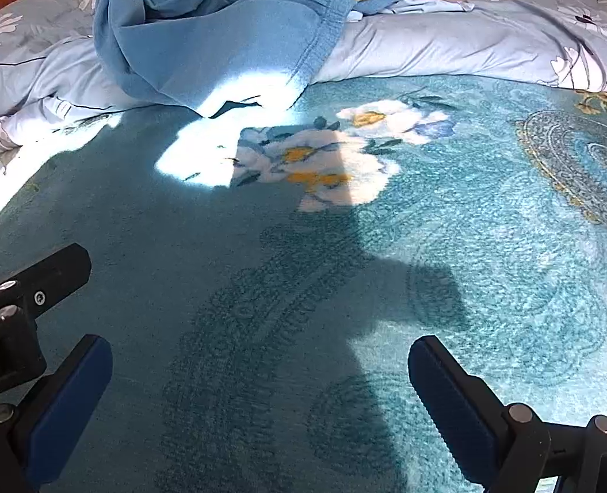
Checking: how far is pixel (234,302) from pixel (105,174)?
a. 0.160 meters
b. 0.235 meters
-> b
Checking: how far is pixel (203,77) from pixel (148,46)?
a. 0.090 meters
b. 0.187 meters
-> a
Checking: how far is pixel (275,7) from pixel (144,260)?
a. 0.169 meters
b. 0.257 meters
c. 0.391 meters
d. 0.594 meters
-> b
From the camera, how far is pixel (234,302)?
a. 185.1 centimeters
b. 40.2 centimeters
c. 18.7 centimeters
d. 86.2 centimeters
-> c
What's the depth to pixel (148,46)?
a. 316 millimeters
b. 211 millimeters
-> a
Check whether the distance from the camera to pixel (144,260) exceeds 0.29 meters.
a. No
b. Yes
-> a
